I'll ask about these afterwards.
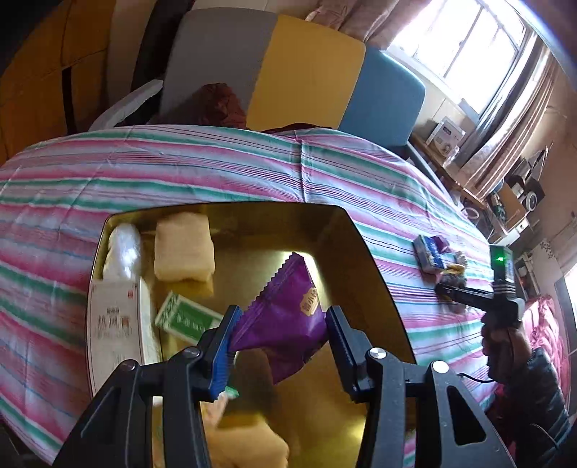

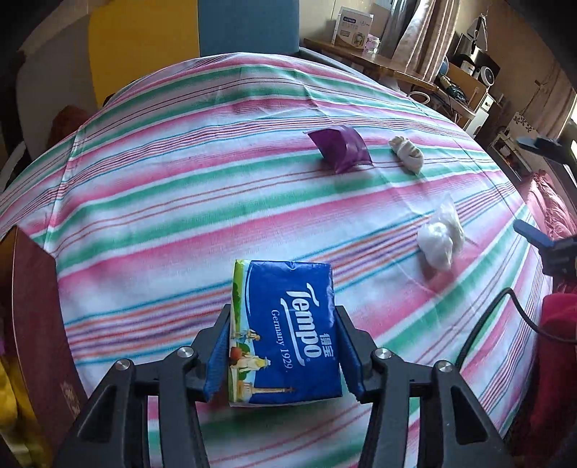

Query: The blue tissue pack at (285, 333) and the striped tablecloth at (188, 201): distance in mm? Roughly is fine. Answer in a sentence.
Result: The distance of the blue tissue pack at (285, 333) from the striped tablecloth at (188, 201) is about 126 mm.
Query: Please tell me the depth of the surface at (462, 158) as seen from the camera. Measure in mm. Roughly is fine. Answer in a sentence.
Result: Along the camera's viewing axis, the surface at (462, 158) is 298 mm out.
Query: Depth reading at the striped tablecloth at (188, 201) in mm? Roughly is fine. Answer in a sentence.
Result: The estimated depth of the striped tablecloth at (188, 201) from the camera is 160 mm.
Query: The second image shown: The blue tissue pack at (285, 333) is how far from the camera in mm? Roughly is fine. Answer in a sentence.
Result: Looking through the camera, the blue tissue pack at (285, 333) is about 91 mm away.
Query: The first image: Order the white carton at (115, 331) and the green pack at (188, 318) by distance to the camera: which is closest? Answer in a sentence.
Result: Looking at the white carton at (115, 331) and the green pack at (188, 318), the camera sits closer to the white carton.
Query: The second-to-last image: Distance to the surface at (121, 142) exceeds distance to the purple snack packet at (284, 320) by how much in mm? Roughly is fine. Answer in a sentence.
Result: Relative to the camera, the surface at (121, 142) is deeper than the purple snack packet at (284, 320) by 203 mm.
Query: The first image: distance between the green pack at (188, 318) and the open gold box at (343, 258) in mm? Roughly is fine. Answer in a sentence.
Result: The distance from the green pack at (188, 318) to the open gold box at (343, 258) is 192 mm.
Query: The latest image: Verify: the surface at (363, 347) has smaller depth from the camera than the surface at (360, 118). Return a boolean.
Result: true
